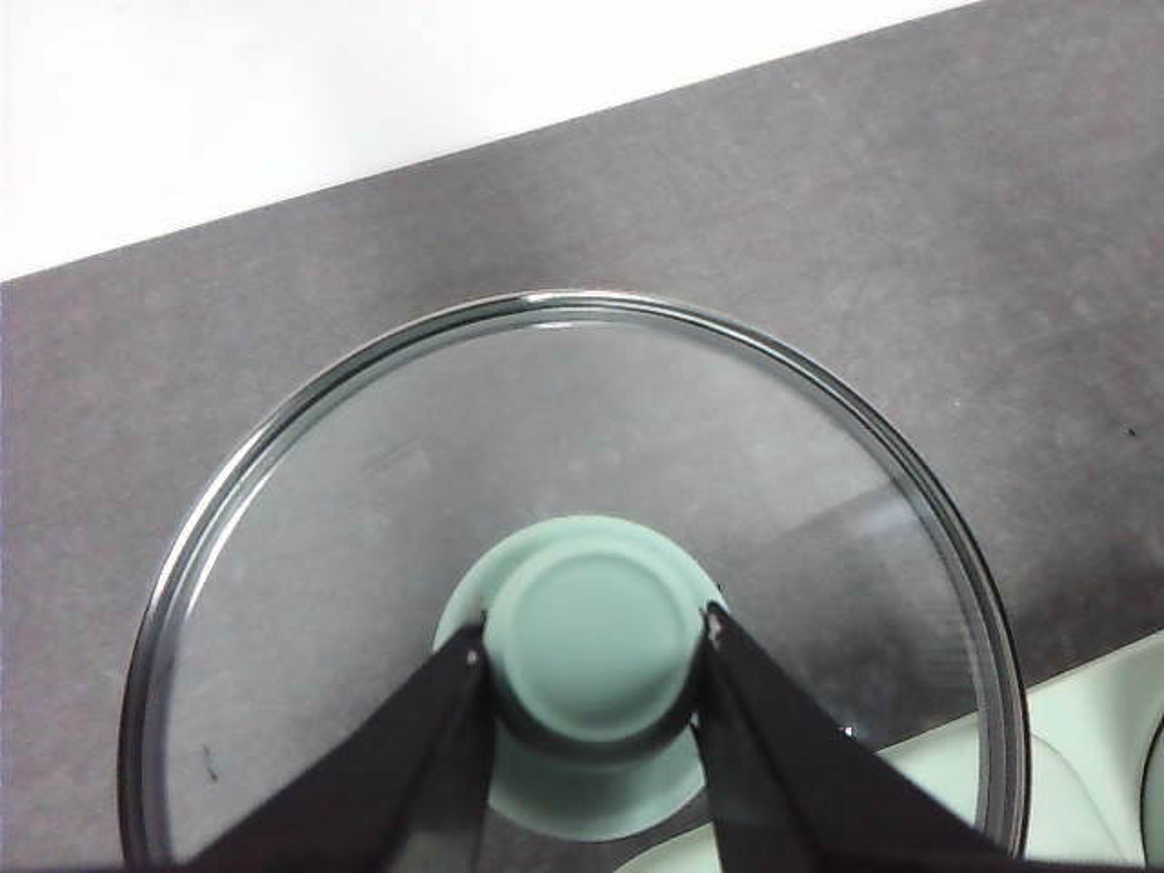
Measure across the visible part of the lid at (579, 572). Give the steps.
True size: about 15.4 cm
Edge pixels: (158, 580), (984, 566)
Size in the image = sqrt((984 - 158)^2 + (580 - 566)^2) = 826 px
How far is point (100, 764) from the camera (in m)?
0.346
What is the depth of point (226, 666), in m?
0.157
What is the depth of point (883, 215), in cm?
46.3
